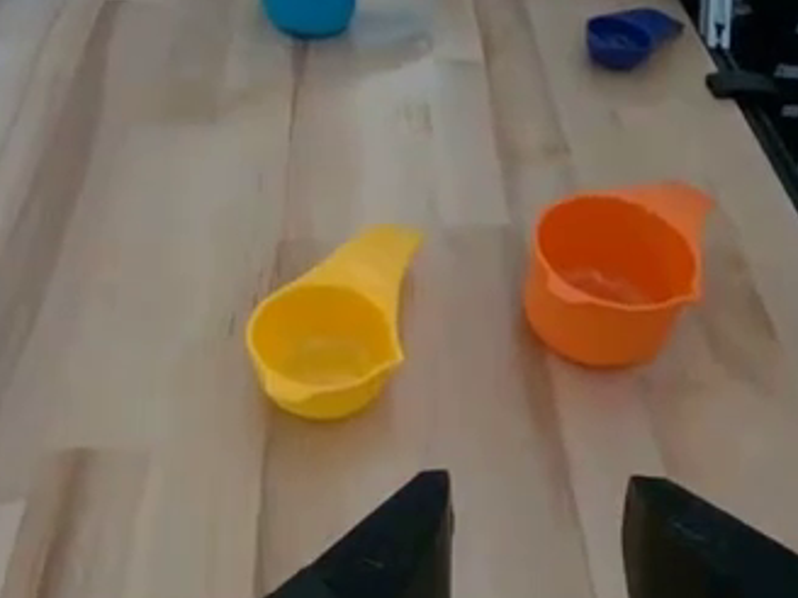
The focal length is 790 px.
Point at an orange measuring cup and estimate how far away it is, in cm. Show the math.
Location: (614, 249)
Edges: (602, 365), (625, 189)
Apparent span = √((625 - 602)² + (365 - 189)²) = 177 px
True span ≈ 9.6 cm
Depth = focal length × true span / apparent span = 790 × 9.6 / 177 = 42.8 cm
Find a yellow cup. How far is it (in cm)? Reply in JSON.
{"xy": [322, 343], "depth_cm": 38.3}
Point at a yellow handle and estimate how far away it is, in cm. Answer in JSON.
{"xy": [366, 263], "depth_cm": 38.8}
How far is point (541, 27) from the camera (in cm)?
63.7
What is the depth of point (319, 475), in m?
0.346
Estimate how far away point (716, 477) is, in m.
0.377
